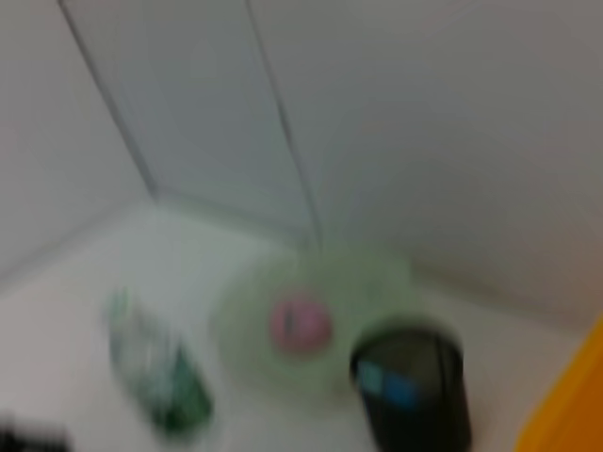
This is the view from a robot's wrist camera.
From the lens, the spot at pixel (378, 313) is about 60cm away.
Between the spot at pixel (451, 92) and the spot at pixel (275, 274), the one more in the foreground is the spot at pixel (451, 92).
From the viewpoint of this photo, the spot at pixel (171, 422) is 48cm away.
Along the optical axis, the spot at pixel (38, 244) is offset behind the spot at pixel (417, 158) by 35cm.
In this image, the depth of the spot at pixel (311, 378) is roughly 53cm.
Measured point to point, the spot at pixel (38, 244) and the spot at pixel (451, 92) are 69cm apart.
